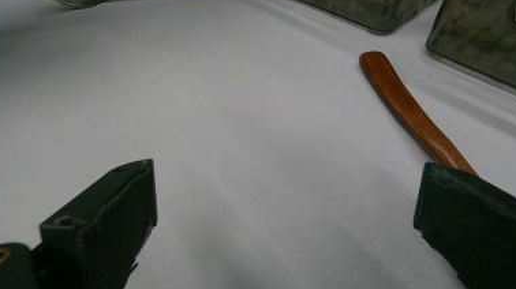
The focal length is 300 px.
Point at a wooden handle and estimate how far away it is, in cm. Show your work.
Pixel: (408, 109)
Edge pixels: (403, 127), (423, 111)
Apparent span = sqrt((423 - 403)**2 + (127 - 111)**2) = 26 px
Real span ~ 1.3 cm
Distance from the camera = focal length * real span / apparent span = 300 * 1.3 / 26 = 15.0 cm
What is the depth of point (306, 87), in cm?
18.0
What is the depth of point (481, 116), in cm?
15.3
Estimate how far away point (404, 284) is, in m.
0.11
